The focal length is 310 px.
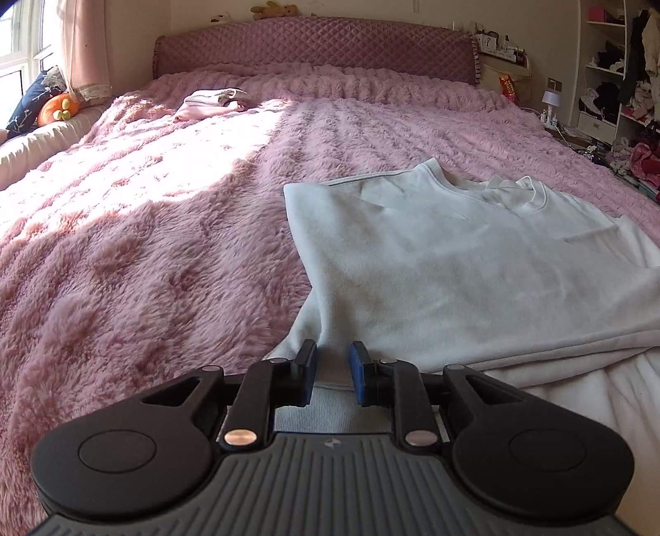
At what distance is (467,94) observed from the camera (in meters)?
1.24

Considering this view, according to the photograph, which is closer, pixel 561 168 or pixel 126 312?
pixel 126 312

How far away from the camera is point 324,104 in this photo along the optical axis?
1.07m

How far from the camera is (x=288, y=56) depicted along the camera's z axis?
146.6 centimetres

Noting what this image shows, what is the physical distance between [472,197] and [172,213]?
35.4cm

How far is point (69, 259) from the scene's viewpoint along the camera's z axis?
234 millimetres

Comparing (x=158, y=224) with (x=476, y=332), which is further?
(x=158, y=224)

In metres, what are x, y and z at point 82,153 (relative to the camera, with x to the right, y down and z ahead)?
(-0.762, -0.374, 0.658)

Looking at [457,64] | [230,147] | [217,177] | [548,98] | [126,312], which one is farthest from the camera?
[457,64]

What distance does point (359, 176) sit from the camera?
0.39 meters

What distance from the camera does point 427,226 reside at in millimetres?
278

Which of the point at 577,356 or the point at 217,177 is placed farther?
the point at 217,177

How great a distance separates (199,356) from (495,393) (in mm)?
158

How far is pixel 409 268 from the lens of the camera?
0.22 m

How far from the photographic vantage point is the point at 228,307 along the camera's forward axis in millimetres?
203

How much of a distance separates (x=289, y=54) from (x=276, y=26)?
0.24 m

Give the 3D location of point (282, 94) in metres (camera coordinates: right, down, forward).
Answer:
(-0.220, -0.823, 1.216)

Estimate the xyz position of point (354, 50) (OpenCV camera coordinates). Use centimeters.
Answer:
(14.2, -132.6, 145.5)

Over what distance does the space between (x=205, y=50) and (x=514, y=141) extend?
1.78 metres

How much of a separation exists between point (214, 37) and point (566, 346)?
2.15 m

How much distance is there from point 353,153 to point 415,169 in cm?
13.6

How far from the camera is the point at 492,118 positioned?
1.06 meters

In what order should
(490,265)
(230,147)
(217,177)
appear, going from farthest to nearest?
(230,147) > (217,177) > (490,265)
